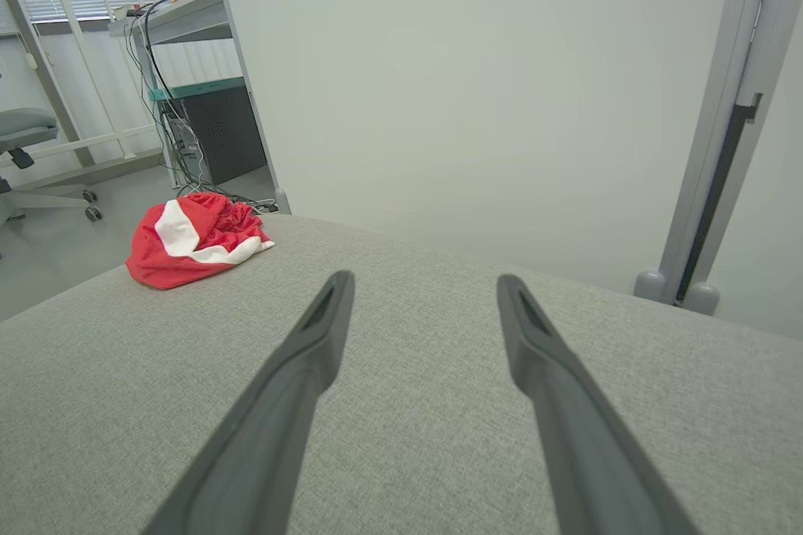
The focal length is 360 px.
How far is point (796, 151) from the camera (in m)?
0.399
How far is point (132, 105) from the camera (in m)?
2.479
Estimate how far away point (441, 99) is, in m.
0.634
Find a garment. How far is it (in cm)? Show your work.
Position in the image: (198, 235)
Edges: (125, 262), (252, 214)
Span in the image = sqrt((252 - 125)^2 + (262 - 214)^2) = 136 px
Actual span ≈ 16.6 cm
Distance from the camera = focal length * actual span / span in the image = 360 * 16.6 / 136 = 43.9 cm
